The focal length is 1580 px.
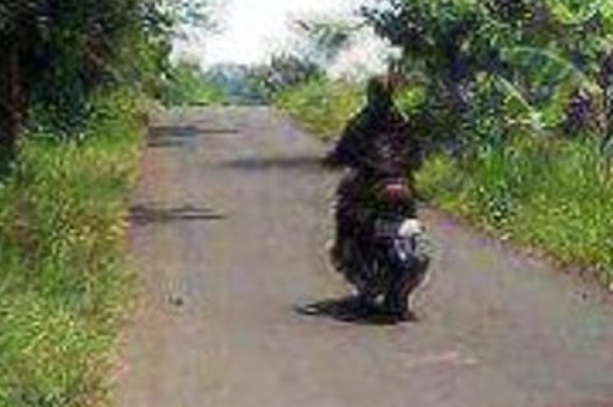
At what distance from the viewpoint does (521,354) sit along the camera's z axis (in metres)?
11.0

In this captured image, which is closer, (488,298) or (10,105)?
(488,298)

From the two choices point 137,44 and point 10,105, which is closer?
point 10,105

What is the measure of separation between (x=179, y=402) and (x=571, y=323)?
4.03 m

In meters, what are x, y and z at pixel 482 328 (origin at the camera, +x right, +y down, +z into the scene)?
(1.35, 0.96, 12.14)

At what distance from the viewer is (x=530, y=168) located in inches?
781

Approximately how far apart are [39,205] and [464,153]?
844 cm

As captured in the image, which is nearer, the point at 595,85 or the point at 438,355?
the point at 438,355

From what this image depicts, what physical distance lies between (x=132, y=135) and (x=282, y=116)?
1637cm

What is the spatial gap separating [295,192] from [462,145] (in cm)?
267

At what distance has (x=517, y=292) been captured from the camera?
13.9 m

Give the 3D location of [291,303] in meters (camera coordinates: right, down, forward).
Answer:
(-0.12, 0.83, 13.29)

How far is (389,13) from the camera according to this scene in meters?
25.6

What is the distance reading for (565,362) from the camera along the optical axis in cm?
1072

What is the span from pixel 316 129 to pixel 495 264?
81.3 ft

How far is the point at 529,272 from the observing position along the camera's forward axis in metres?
15.1

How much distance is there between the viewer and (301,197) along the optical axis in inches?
889

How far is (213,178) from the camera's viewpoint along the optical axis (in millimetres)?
26200

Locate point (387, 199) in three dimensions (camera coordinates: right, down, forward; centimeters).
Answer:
(63, -3, 1229)

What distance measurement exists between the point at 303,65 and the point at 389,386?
2446 inches

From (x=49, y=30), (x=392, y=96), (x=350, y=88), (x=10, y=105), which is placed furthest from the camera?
(x=350, y=88)

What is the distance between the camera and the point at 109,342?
10.9 m

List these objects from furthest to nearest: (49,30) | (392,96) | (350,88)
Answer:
1. (350,88)
2. (49,30)
3. (392,96)
